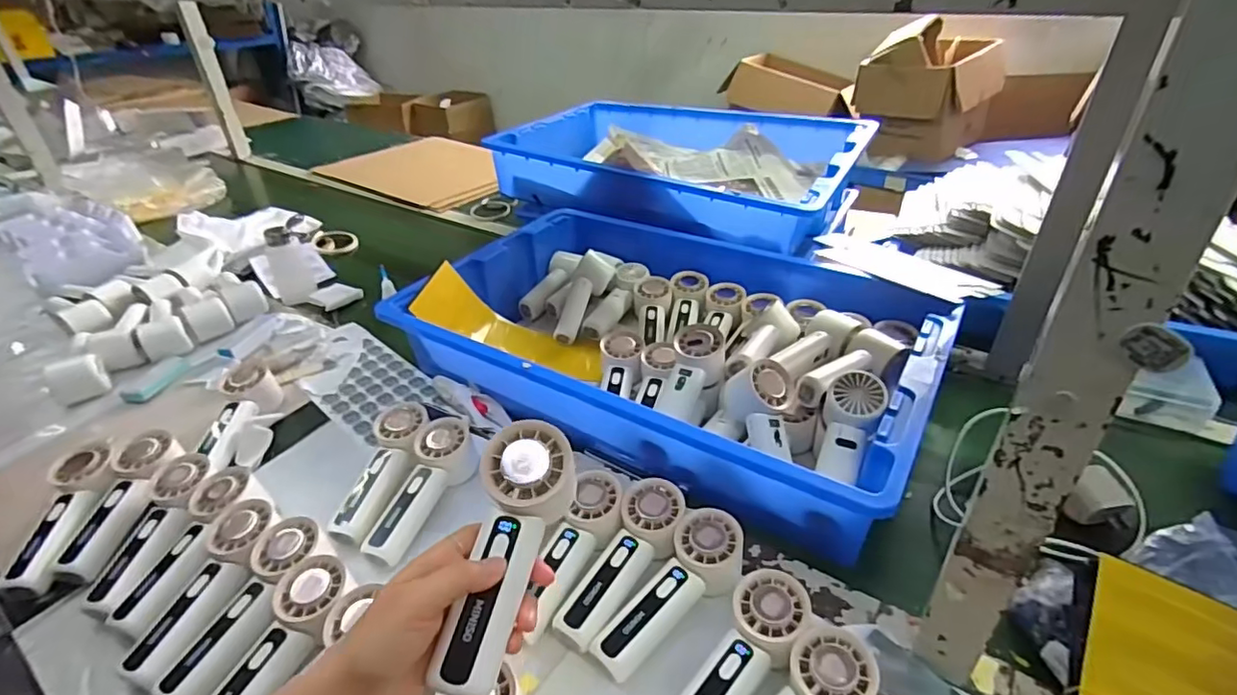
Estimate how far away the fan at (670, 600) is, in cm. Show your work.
Opposite edges: (732, 517), (615, 681)
Real span ≈ 16.5 cm
Span in pixels = √((732 − 615)² + (681 − 517)²) = 201 px
Focal length ≈ 590 px
Depth = focal length × real span / span in pixels = 590 × 16.5 / 201 = 48.4 cm
